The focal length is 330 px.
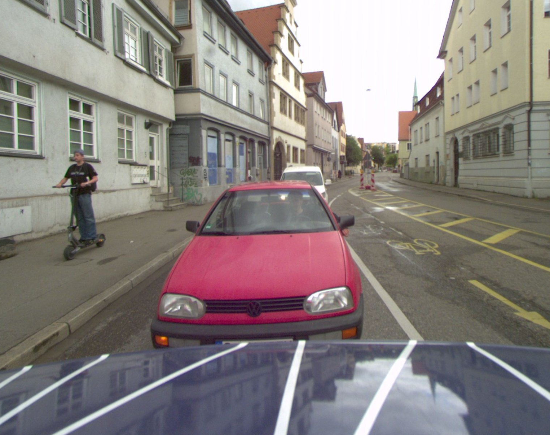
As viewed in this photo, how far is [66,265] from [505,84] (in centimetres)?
2018

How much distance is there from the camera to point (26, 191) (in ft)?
24.0

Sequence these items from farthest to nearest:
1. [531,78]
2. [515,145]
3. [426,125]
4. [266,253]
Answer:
[426,125] > [515,145] > [531,78] > [266,253]

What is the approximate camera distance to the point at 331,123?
151 ft

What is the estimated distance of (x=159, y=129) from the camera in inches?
524

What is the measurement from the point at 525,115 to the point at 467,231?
10473 millimetres

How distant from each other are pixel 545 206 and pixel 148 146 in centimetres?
1594

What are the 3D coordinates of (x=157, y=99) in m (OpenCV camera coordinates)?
(-4.34, -4.43, 12.19)

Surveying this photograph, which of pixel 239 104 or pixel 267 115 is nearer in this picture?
pixel 239 104

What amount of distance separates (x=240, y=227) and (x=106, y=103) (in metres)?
7.13

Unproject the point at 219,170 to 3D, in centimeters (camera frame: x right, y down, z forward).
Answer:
(-262, -232, 1618)

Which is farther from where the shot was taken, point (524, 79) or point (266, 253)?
point (524, 79)

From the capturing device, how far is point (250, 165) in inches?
826

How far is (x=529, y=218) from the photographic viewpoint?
10260 mm

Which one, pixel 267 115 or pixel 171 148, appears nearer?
pixel 171 148

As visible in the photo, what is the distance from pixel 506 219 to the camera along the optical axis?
33.6 feet

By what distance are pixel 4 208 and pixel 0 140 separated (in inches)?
52.1

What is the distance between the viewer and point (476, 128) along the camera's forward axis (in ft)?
64.2

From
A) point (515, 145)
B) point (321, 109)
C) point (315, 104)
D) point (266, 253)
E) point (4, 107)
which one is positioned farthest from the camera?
point (321, 109)

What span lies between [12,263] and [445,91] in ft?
93.3

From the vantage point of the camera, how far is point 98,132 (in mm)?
9461

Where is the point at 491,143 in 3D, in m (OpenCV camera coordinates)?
(12.51, -4.23, 17.48)

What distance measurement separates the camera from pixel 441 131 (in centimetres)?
2665
